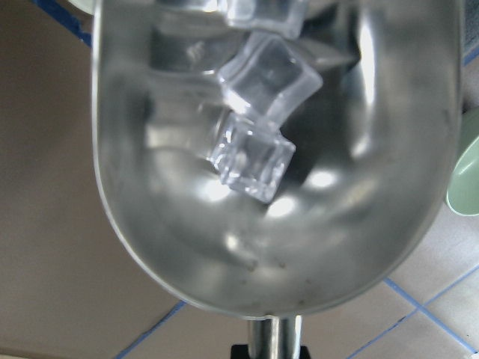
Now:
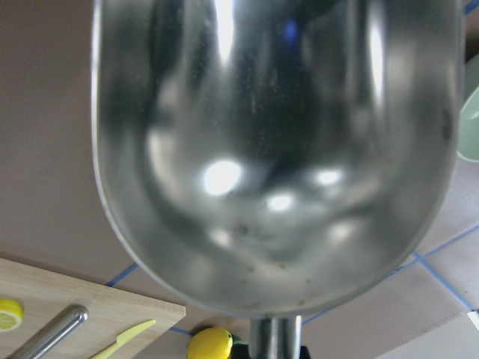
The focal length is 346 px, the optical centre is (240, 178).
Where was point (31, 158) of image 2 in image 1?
[31, 245]
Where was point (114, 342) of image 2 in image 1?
out of view
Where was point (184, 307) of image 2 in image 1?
out of view
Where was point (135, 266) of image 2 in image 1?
[134, 344]
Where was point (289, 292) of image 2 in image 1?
moved
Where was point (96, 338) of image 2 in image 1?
out of view
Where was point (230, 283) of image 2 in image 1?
moved
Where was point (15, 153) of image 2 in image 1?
[13, 242]
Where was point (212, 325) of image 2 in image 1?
out of view
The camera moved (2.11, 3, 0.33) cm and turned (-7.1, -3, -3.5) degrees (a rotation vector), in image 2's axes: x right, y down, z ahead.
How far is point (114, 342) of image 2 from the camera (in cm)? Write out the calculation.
Match in image 1: out of view, so can't triangulate
Depth: about 58.0 cm
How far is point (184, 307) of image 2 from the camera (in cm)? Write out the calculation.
Match in image 1: out of view, so can't triangulate
Depth: about 56.9 cm
